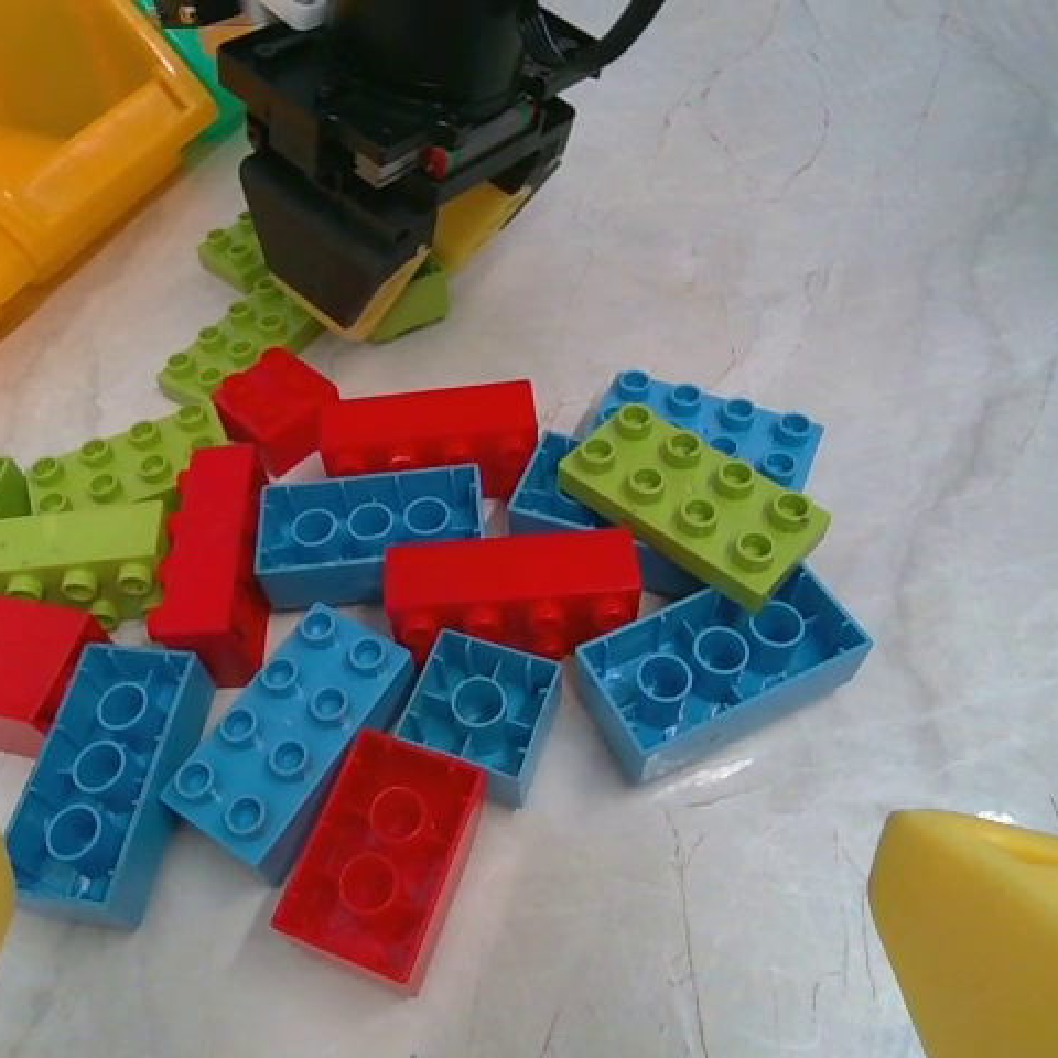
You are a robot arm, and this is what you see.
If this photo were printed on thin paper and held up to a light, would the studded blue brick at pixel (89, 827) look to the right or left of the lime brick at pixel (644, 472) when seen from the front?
left
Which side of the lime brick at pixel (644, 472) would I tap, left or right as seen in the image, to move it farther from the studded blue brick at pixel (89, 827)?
left
